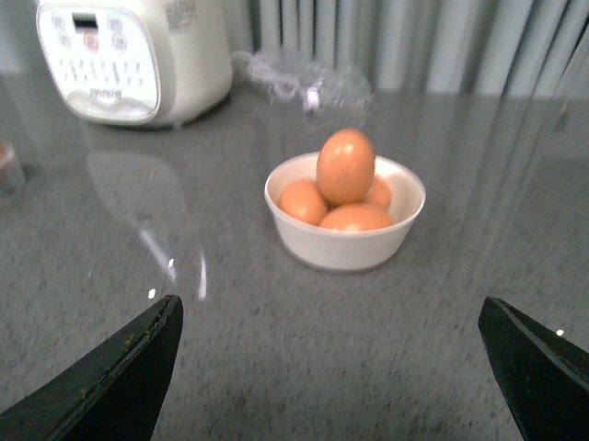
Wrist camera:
If the gripper moves 8 centimetres in the direction it points, is it still short of the white bowl at [326, 248], or not? Answer yes or no.
=> Yes
Which direction, left or right, aligns the end effector with the white bowl at [326, 248]?
=> Right for the white bowl at [326, 248].
